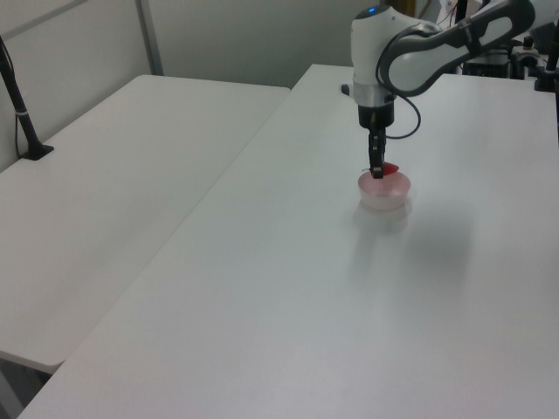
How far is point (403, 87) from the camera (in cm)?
93.8
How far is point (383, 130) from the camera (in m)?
1.15
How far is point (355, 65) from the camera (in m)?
1.05
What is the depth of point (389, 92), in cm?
106.0
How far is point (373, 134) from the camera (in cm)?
111.4
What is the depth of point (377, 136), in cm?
111.7
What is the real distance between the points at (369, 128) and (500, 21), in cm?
33.6
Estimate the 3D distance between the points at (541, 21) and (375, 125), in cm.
35.5
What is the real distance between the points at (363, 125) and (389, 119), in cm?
5.5
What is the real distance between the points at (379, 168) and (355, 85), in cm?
19.4
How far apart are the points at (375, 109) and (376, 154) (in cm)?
9.3
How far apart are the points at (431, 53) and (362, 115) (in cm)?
23.5
